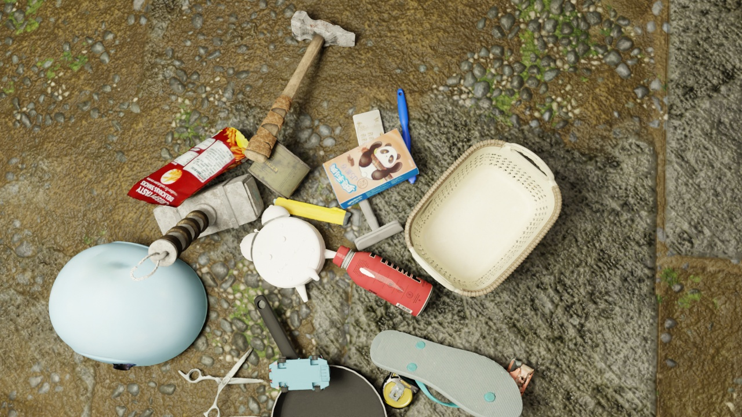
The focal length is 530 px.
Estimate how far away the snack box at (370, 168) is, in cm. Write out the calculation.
Edges: (331, 187), (409, 151)
True size parallel to the image plane ≈ 15.3 cm
Size in pixels = sqrt((409 - 331)^2 + (187 - 151)^2) = 86 px
Depth = focal length * true size / size in pixels = 530 * 15.3 / 86 = 94.3 cm
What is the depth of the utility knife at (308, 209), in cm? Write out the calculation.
Edges: (273, 203), (349, 218)
True size parallel to the image plane ≈ 14.3 cm
Size in pixels = sqrt((349 - 273)^2 + (218 - 203)^2) = 77 px
Depth = focal length * true size / size in pixels = 530 * 14.3 / 77 = 98.4 cm
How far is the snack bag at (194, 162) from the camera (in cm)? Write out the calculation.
Edges: (140, 200), (243, 135)
True size parallel to the image plane ≈ 21.7 cm
Size in pixels = sqrt((243 - 140)^2 + (200 - 135)^2) = 122 px
Depth = focal length * true size / size in pixels = 530 * 21.7 / 122 = 94.3 cm
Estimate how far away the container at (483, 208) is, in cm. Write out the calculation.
Edges: (538, 155), (432, 278)
True size parallel to the image plane ≈ 26.8 cm
Size in pixels = sqrt((538 - 432)^2 + (278 - 155)^2) = 162 px
Depth = focal length * true size / size in pixels = 530 * 26.8 / 162 = 87.7 cm
